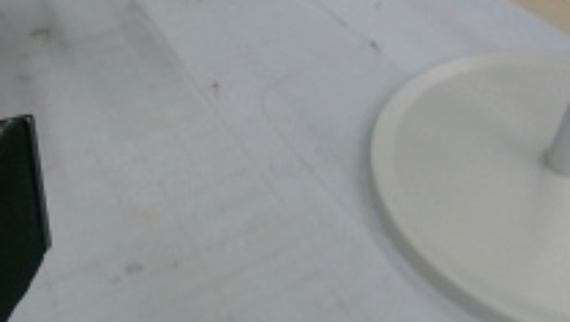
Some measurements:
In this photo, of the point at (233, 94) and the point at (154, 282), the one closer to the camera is the point at (154, 282).
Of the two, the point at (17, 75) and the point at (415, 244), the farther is the point at (17, 75).
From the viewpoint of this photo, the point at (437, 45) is 0.424 metres away.
